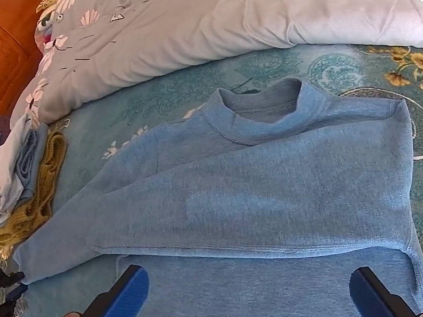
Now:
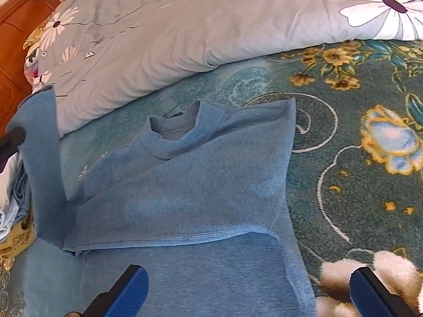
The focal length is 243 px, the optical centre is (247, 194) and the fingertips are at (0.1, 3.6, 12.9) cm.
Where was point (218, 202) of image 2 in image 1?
[336, 208]
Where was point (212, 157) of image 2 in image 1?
[317, 151]
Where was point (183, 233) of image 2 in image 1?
[288, 244]
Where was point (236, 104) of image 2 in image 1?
[331, 92]
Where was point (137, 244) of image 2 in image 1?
[211, 254]
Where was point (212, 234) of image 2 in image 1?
[332, 247]
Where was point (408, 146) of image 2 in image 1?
out of view
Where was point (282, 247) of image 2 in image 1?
[417, 265]
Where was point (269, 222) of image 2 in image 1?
[407, 237]
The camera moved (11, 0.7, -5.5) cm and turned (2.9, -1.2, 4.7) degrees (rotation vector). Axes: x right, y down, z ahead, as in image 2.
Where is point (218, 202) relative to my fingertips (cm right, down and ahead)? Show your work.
Same point in image 1: (336, 208)
Lens distortion: small
Without the rotation = (336, 208) rotated by (-2.9, 1.2, -4.7) degrees = (344, 213)
Disparity in x = 344 - 218 = 126 px
Pixels from centre = 344 - 247 = 97 px
Depth = (focal length * move right - pixels from centre * move ahead) / disparity = (243 * 11 - 97 * (-5.5)) / 126 = (2673 - (-533.5)) / 126 = 3206.5 / 126 = 25.4 cm
Right of the camera = (x - centre x) * depth / focal length = (218 - 247) * 25.4 / 243 = -3.0 cm
Down from the camera = (y - centre y) * depth / focal length = (202 - 194) * 25.4 / 243 = 0.8 cm
Offset = (right, down, depth) - fingertips = (-3.0, 0.8, 25.4) - (0.1, 3.6, 12.9) = (-3.1, -2.8, 12.5) cm
Between the fingers? no
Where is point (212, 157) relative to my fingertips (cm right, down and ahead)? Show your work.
Same point in image 1: (317, 151)
Lens distortion: small
Without the rotation = (317, 151) rotated by (-2.9, 1.2, -4.7) degrees = (319, 158)
Disparity in x = 319 - 212 = 107 px
Pixels from centre = 319 - 247 = 72 px
Depth = (focal length * move right - pixels from centre * move ahead) / disparity = (243 * 11 - 72 * (-5.5)) / 107 = (2673 - (-396)) / 107 = 3069 / 107 = 28.7 cm
Right of the camera = (x - centre x) * depth / focal length = (212 - 247) * 28.7 / 243 = -4.1 cm
Down from the camera = (y - centre y) * depth / focal length = (157 - 194) * 28.7 / 243 = -4.4 cm
Offset = (right, down, depth) - fingertips = (-4.1, -4.4, 28.7) - (0.1, 3.6, 12.9) = (-4.2, -8.0, 15.8) cm
Between the fingers? no
